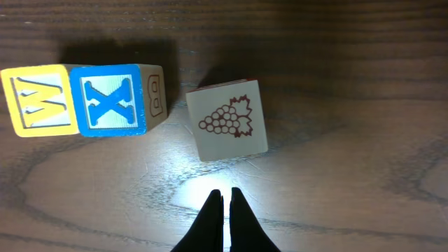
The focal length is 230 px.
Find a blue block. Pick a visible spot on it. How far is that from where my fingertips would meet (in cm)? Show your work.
Where the fingertips would meet: pixel (221, 208), depth ≈ 9.5 cm
Blue block: pixel (106, 85), depth ≈ 9.2 cm
Ahead = object depth − fingertip depth = 9.2 − 9.5 = -0.3 cm
Right of the fingertips ≈ -4.7 cm
Down from the fingertips ≈ -5.1 cm
Total distance = √(ahead² + right² + down²) = √((-0.3)² + (-4.7)² + (-5.1)²) = 6.9 cm
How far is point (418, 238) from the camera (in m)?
0.131
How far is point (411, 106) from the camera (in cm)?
11.6
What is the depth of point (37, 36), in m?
0.120
